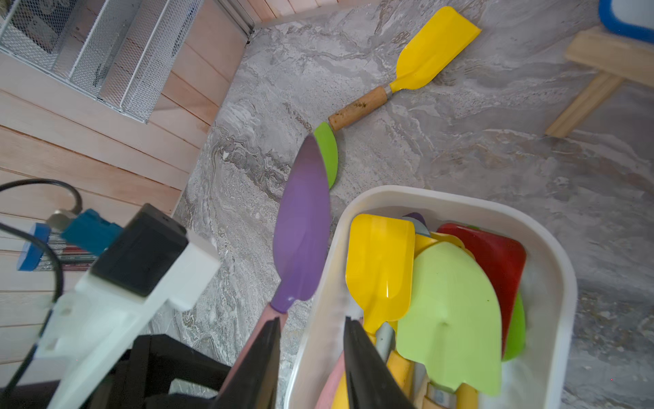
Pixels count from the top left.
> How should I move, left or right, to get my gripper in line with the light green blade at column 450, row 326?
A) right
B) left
A) right
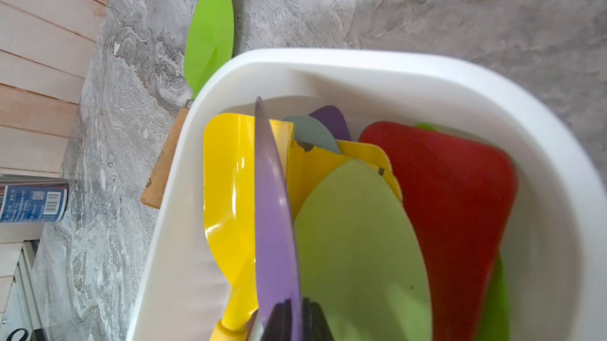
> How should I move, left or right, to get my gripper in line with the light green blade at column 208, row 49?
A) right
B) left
B) left
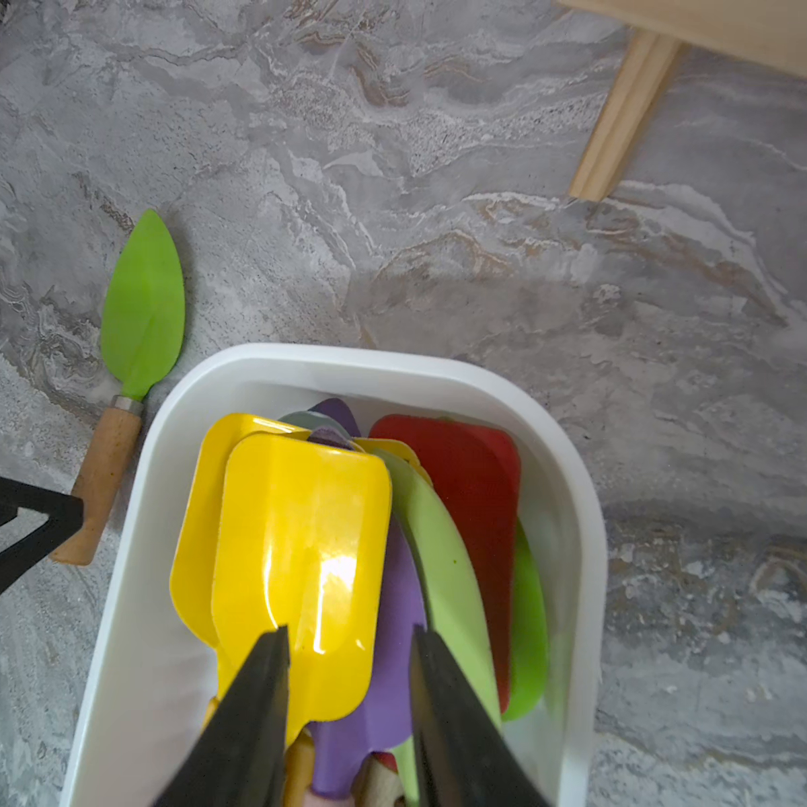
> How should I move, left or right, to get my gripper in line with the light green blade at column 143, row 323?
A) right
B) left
B) left
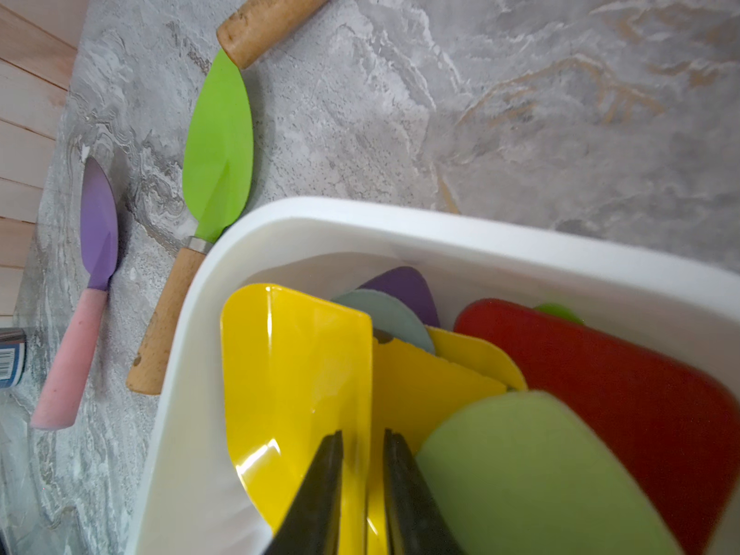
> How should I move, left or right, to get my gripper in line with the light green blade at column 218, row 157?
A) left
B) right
A) left
